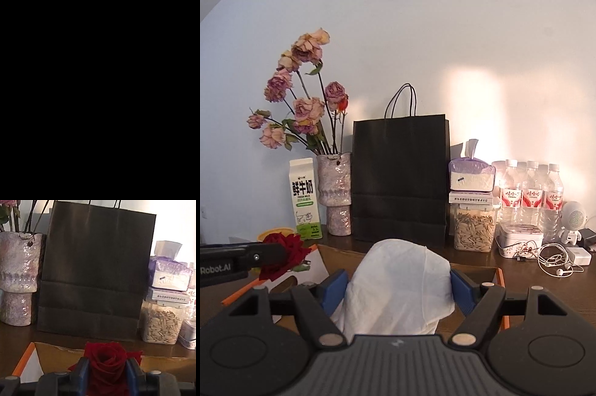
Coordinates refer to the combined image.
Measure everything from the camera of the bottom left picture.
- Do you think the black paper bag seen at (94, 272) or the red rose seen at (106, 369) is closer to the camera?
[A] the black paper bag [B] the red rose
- [B] the red rose
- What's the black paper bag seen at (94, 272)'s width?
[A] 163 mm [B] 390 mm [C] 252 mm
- [C] 252 mm
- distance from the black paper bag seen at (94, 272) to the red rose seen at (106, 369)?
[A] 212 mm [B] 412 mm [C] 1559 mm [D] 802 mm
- [B] 412 mm
